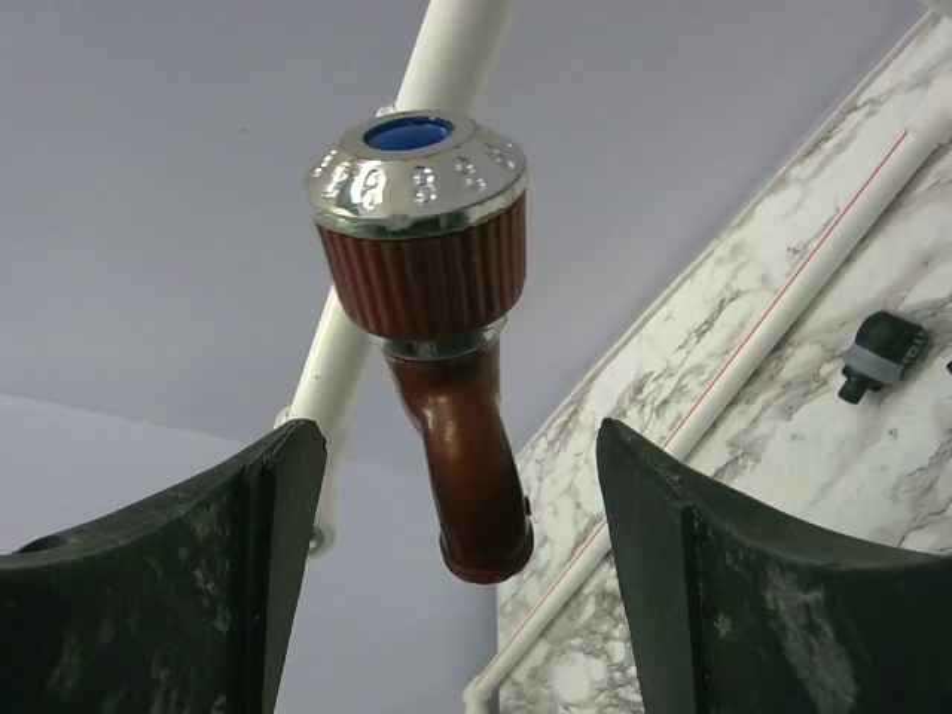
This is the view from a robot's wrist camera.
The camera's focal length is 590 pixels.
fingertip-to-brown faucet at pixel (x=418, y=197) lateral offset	4 millimetres left
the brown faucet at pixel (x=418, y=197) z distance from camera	88 millimetres
